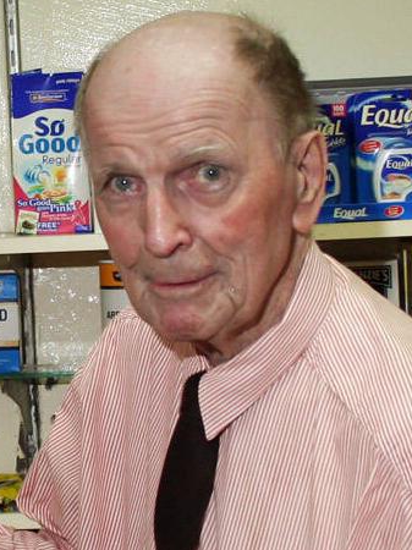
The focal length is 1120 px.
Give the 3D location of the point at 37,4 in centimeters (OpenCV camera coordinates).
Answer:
(-32, -51, 214)

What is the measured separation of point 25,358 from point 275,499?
116cm

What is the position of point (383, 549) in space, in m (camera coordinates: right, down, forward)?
(0.15, 0.24, 0.97)

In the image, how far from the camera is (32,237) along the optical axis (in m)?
1.87

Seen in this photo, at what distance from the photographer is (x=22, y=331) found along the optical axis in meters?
2.11

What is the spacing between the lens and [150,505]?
119 cm

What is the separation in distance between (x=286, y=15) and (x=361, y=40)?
0.49 ft

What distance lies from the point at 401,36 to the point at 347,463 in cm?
131

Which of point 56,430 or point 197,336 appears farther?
point 56,430

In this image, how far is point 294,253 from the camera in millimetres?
1092

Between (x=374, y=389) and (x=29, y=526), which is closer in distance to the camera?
(x=374, y=389)

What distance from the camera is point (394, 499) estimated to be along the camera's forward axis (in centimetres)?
96

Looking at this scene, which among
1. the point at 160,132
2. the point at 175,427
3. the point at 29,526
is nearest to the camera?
the point at 160,132

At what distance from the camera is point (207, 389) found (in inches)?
43.5

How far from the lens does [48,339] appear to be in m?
2.15

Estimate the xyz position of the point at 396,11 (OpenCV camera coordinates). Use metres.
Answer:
(0.36, -0.50, 2.14)

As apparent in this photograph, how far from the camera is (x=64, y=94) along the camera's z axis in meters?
1.88

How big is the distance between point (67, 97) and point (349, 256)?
611 mm

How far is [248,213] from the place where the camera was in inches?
39.7

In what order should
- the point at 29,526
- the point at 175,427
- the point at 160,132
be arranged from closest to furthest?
the point at 160,132
the point at 175,427
the point at 29,526

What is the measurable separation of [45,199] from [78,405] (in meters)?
0.68

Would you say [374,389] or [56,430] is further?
[56,430]

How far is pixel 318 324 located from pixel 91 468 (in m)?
0.35
